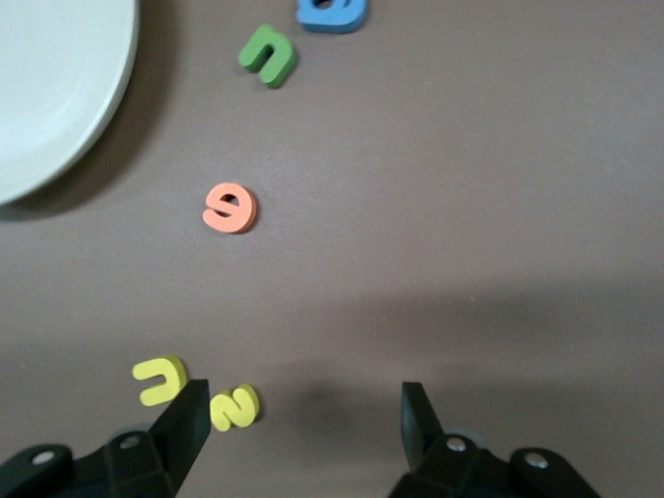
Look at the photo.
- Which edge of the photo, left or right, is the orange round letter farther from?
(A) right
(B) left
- A
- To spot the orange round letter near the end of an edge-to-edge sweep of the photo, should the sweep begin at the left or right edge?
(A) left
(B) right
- B
